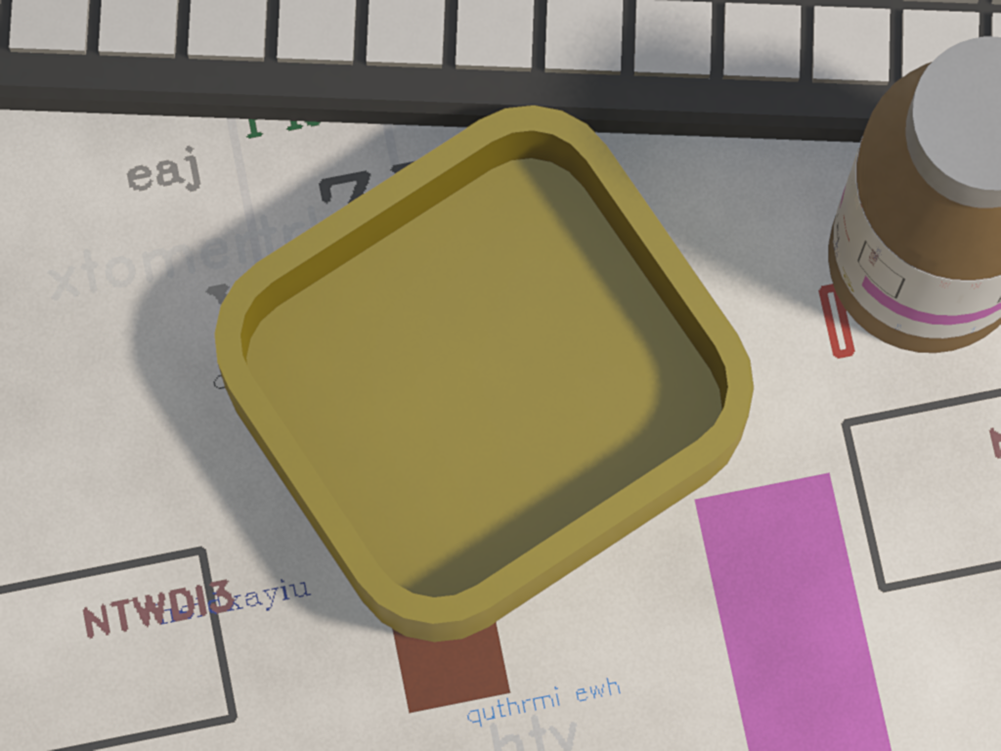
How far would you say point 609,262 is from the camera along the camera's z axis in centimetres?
83.9

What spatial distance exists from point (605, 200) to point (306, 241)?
2.53 inches

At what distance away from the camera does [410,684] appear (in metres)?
0.82

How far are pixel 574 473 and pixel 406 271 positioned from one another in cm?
5.7

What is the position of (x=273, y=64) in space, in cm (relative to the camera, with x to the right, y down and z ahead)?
(-4.8, -6.6, 83.7)

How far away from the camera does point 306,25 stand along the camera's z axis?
2.742ft

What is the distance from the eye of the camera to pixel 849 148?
84.8cm

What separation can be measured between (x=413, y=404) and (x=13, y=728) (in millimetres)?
108

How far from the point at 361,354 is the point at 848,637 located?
0.391 ft

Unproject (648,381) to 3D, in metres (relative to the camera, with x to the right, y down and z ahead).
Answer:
(0.031, 0.001, 0.834)

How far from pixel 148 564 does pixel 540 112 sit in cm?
12.6

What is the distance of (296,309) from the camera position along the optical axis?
83.7 cm

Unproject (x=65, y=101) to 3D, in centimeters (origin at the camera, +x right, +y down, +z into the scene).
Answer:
(-9.3, -5.9, 83.9)

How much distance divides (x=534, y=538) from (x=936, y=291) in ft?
0.34

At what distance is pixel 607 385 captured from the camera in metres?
0.83

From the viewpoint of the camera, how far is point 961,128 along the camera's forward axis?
73.6 cm

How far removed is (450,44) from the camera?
33.00 inches

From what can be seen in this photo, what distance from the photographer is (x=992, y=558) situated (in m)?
0.83
